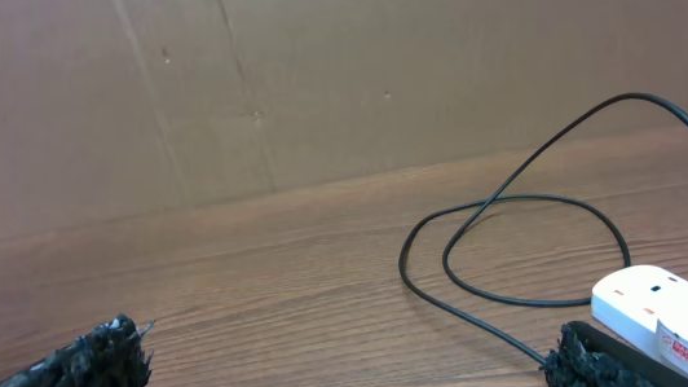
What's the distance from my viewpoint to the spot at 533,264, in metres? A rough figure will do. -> 0.38 m
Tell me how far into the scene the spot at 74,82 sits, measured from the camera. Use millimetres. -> 607 mm
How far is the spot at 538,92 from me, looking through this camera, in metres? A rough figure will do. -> 0.58 m
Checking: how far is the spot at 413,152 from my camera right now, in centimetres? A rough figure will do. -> 63 cm
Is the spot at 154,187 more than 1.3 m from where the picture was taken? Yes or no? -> No
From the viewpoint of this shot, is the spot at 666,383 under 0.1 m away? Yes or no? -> Yes
